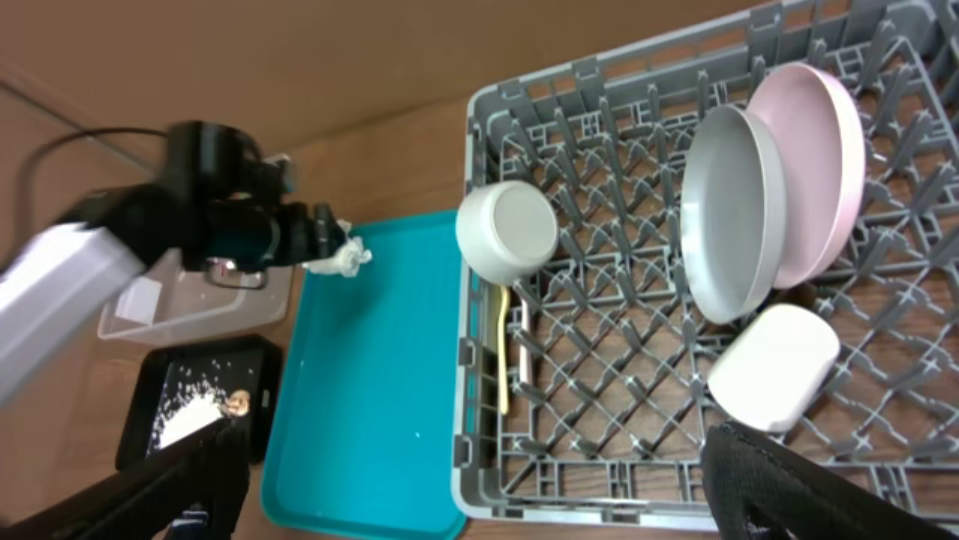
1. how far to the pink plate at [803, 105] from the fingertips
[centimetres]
43.2 centimeters
